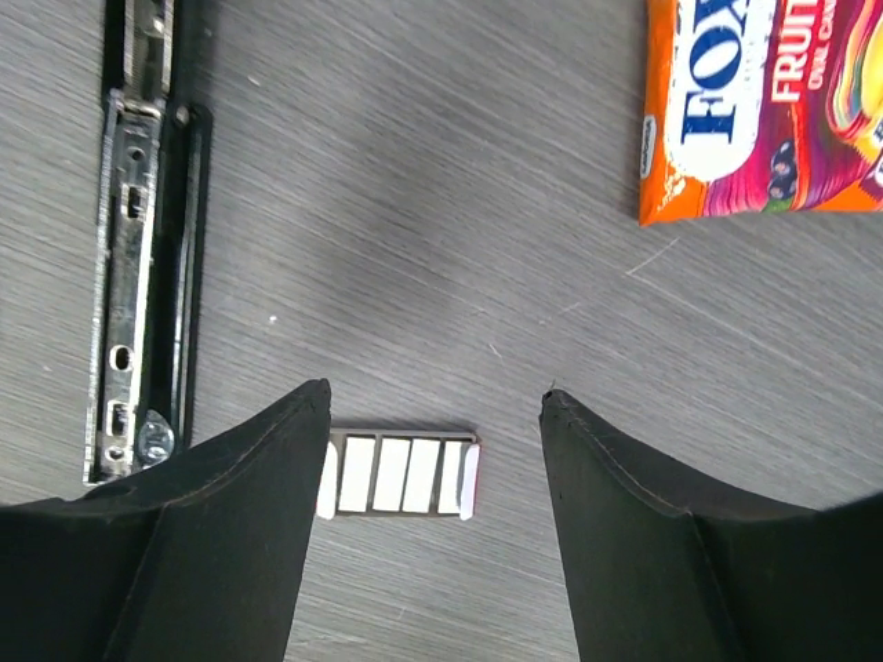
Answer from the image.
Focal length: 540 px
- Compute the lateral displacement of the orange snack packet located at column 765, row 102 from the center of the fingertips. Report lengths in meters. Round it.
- Right by 0.12 m.
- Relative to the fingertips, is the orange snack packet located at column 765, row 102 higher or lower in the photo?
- Higher.
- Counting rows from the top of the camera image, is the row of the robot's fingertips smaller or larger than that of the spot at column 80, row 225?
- Larger.
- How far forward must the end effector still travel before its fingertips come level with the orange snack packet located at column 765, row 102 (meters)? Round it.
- ~0.11 m.
